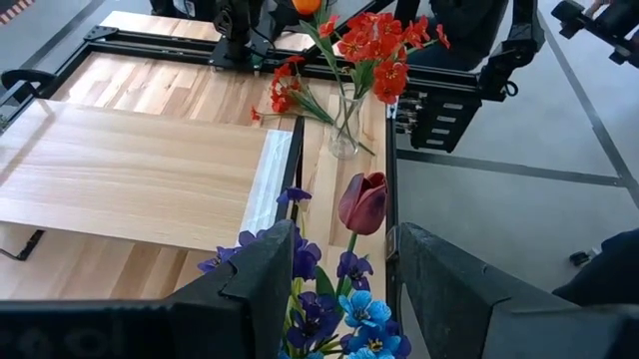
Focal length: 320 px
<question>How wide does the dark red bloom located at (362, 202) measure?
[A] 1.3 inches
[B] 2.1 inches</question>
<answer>[A]</answer>
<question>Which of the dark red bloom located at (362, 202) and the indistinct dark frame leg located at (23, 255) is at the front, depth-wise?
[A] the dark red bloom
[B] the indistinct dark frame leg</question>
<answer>[A]</answer>
